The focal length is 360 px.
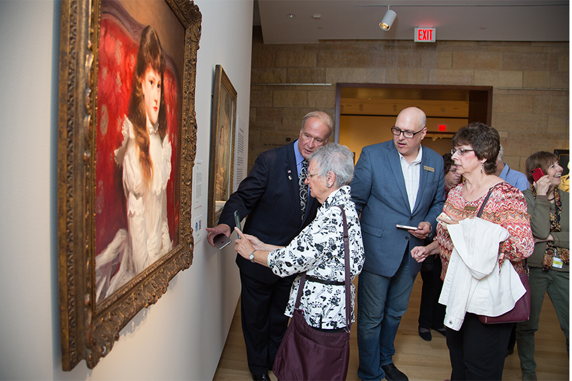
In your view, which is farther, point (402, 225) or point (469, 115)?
point (469, 115)

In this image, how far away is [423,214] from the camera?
2951 mm

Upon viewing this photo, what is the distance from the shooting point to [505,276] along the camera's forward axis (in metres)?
2.11

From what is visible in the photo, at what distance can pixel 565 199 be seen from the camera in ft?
9.70

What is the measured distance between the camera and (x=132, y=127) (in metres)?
1.15

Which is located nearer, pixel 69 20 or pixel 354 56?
pixel 69 20

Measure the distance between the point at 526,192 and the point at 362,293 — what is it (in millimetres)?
1596

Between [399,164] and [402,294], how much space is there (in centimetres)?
111

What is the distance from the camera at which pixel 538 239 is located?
115 inches

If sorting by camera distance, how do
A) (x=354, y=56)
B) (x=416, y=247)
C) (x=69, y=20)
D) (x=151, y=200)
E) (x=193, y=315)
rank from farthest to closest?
(x=354, y=56)
(x=416, y=247)
(x=193, y=315)
(x=151, y=200)
(x=69, y=20)

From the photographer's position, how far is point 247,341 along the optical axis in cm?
303

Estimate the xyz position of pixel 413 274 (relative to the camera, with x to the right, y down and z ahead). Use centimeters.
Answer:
(106, 70, 300)

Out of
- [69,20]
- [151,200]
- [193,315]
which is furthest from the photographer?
[193,315]

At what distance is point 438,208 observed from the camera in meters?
3.06

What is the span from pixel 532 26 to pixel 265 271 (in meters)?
6.82

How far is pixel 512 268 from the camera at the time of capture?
213 cm

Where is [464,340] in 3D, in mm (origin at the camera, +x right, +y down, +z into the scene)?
(1128, 953, 2279)

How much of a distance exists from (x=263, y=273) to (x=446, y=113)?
13660 mm

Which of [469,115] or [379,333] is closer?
[379,333]

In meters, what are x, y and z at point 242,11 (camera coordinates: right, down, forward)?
(-0.46, -1.89, 3.80)

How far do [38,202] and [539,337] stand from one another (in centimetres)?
516

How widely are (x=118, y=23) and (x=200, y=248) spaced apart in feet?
5.36

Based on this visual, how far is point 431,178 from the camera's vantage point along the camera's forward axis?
9.72 feet
